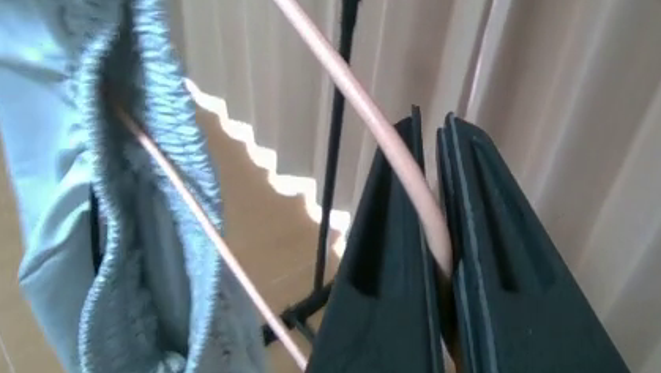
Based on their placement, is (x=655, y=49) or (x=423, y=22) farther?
(x=423, y=22)

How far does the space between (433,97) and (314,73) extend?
1.224ft

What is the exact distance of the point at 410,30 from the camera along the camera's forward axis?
34.55 inches

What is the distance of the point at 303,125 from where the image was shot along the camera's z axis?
133.0cm

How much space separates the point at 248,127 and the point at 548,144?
982 millimetres

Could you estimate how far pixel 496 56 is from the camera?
2.554 ft

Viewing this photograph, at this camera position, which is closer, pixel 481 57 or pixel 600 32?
pixel 600 32

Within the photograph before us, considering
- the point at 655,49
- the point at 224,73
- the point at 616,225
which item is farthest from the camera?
the point at 224,73

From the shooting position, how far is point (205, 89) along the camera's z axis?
164.8 centimetres

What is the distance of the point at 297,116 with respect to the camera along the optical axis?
1.323 m

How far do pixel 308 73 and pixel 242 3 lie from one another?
0.249 metres

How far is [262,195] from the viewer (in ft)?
5.105

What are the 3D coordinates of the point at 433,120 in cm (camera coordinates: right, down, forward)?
(19.8, -12.5, 96.5)

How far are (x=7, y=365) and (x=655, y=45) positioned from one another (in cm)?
134.0

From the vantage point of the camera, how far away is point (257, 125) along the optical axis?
150.3 cm

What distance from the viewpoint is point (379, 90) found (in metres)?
1.025

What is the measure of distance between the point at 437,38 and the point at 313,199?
756 millimetres

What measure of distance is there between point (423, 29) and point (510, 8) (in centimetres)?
16.5

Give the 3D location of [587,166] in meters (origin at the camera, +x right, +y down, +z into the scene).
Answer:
(0.395, -0.030, 0.749)

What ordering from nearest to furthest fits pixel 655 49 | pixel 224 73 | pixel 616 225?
pixel 655 49, pixel 616 225, pixel 224 73

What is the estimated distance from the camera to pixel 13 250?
4.625 feet

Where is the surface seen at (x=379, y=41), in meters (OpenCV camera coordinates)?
(0.096, -0.277, 0.972)
